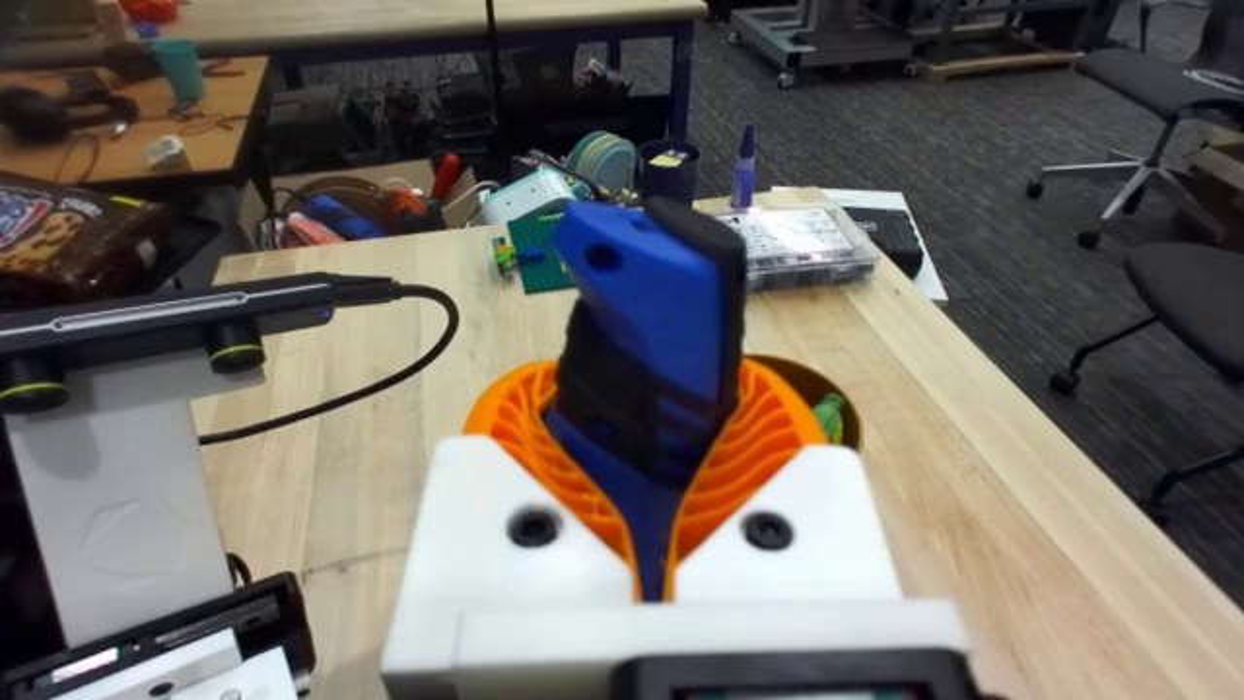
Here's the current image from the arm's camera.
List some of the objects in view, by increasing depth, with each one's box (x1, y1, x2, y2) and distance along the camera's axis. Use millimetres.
- green circuit board: [507, 214, 573, 294], 826 mm
- black headphones: [0, 88, 140, 144], 1174 mm
- teal cup: [152, 39, 204, 103], 1258 mm
- black office chair: [1050, 243, 1244, 523], 1650 mm
- black office chair: [1026, 0, 1244, 249], 2482 mm

